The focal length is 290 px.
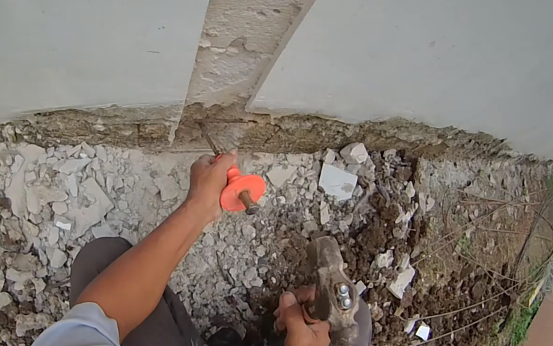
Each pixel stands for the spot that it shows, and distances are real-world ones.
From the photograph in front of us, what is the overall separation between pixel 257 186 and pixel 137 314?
272 millimetres

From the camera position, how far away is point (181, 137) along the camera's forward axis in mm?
655

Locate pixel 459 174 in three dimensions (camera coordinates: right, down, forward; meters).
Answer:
(0.839, 0.007, 1.110)

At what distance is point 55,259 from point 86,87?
1.169 feet

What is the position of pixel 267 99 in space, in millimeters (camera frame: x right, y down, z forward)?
(-12, -119, 459)

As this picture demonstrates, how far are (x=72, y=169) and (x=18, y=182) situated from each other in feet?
0.434

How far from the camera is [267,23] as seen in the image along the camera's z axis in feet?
1.024

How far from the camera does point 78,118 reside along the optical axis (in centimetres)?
40.3

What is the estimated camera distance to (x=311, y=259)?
0.277m

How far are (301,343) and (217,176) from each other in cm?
27.5

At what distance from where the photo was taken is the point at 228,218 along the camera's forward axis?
0.733 metres

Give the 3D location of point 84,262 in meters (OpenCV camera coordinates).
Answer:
(-0.294, 0.146, 0.365)

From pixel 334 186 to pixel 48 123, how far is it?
698 millimetres

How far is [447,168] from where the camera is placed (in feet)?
3.494

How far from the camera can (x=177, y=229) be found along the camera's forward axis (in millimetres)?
398

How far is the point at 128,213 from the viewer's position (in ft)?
1.880

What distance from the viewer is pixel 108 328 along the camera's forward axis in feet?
0.874

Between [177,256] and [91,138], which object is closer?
[177,256]

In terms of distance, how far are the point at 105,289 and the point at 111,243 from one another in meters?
0.114
